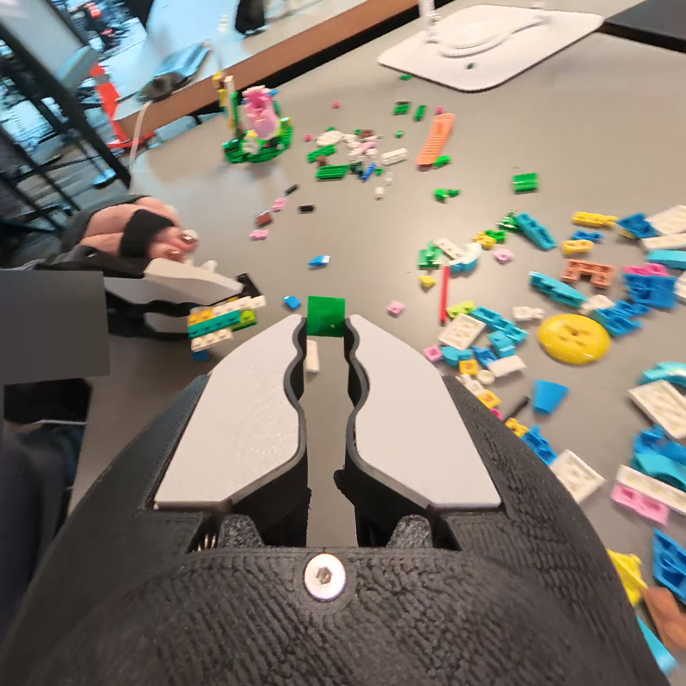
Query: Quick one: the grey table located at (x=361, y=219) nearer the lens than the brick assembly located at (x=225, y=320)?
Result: no
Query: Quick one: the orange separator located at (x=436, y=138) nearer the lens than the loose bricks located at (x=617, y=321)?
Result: no
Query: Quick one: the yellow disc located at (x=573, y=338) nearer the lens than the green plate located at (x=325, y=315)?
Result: no
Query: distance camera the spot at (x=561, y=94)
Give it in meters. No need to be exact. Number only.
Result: 0.33
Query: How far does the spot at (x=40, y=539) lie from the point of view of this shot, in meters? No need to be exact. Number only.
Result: 0.27
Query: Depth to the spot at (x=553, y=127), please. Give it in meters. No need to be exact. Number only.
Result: 0.30
